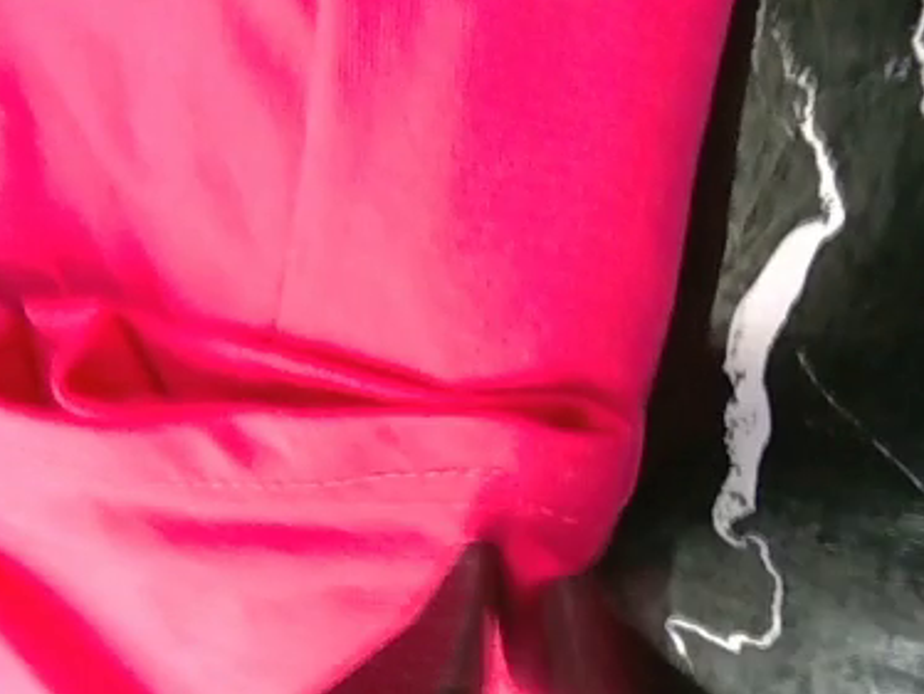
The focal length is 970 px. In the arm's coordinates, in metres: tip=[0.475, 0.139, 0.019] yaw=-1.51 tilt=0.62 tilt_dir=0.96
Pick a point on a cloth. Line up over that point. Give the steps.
Cloth: pixel (208, 193)
Spot straight below the gripper: (517, 563)
Offset right in the image: about -0.058 m
Offset up in the image: about 0.050 m
Image right, in the arm's axes = (cos(yaw), sin(yaw)) = (cos(-1.51), sin(-1.51)) = (0.061, -0.998)
Image up, in the arm's axes = (-sin(yaw), cos(yaw)) = (0.998, 0.061)
Move = offset right * image right + offset up * image up = -0.058 * (0.061, -0.998) + 0.050 * (0.998, 0.061) = (0.046, 0.061) m
New position = tip + move = (0.475, 0.139) + (0.046, 0.061) = (0.521, 0.200) m
Length of the move = sqrt(0.046^2 + 0.061^2) = 0.076 m
Lined up to begin with (within 0.02 m)? 0.076 >= 0.02, so no
